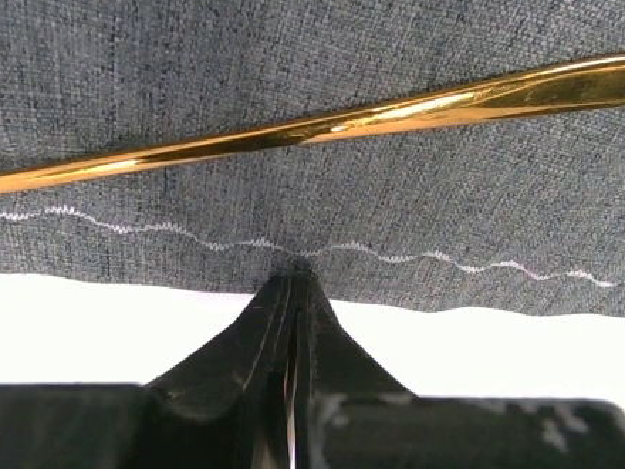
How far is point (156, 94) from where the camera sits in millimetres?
103

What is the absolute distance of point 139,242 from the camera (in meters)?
0.131

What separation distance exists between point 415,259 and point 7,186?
3.82 inches

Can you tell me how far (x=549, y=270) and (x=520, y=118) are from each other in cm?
5.8

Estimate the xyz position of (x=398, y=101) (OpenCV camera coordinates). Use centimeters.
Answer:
(1.7, -2.6, 11.0)

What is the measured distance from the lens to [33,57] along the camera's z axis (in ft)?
0.313

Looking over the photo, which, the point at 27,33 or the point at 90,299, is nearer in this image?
the point at 27,33

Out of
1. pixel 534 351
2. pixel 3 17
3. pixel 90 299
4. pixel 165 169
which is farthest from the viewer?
pixel 534 351

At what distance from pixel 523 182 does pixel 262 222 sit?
0.063 m

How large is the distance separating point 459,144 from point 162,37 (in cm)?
6.5

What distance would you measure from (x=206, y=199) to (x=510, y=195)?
7.2 centimetres

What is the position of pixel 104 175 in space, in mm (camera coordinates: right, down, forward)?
(-42, -12, 113)

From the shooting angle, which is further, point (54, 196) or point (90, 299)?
point (90, 299)

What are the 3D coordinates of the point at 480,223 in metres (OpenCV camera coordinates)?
(0.042, -0.003, 0.140)

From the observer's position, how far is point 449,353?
0.608 ft

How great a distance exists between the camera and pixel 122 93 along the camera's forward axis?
0.102 meters

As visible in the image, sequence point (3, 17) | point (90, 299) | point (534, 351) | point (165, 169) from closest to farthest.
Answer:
point (3, 17) < point (165, 169) < point (90, 299) < point (534, 351)

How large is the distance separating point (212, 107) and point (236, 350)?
0.152 ft

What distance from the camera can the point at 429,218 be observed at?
13.6 cm

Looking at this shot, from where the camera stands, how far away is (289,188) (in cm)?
12.4

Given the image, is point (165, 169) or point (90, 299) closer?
point (165, 169)

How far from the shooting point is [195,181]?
11.9 cm

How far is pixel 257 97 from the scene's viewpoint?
0.349 feet
